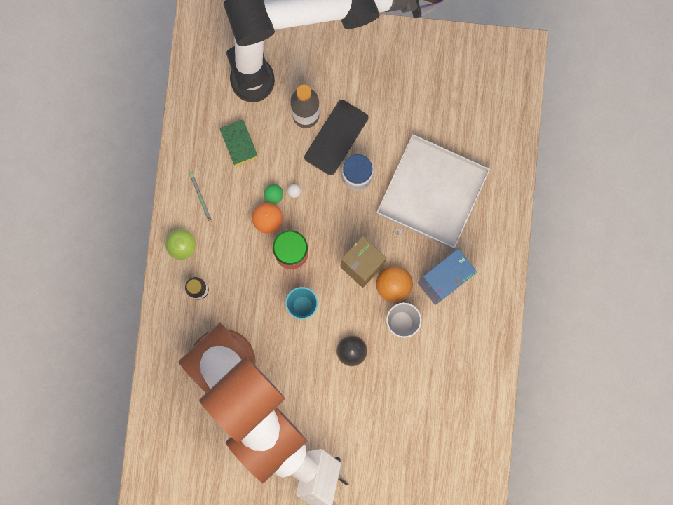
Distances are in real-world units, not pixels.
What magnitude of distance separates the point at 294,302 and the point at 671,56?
1.460 metres

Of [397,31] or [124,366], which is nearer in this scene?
[397,31]

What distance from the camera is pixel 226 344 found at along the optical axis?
2.637 meters

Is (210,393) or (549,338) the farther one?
(549,338)

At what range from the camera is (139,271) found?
359.2 centimetres

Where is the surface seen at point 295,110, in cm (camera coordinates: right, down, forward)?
(-8.6, -29.7, 275.0)

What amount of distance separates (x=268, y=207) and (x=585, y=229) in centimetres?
114.7

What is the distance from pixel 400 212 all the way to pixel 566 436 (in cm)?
102.1

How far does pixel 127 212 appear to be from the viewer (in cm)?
360.8

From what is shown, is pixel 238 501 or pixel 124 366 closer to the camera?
pixel 238 501

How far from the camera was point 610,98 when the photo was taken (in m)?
3.645

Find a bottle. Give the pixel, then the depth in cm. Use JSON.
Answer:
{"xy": [196, 288], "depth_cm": 275.9}

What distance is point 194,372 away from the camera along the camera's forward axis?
2.631m

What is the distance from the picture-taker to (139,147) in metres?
3.626

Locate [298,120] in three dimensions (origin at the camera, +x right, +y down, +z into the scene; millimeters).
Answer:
(-82, -284, 2825)

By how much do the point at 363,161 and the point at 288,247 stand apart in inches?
9.55

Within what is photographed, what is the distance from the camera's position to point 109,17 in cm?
366.1

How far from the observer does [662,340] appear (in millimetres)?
3581
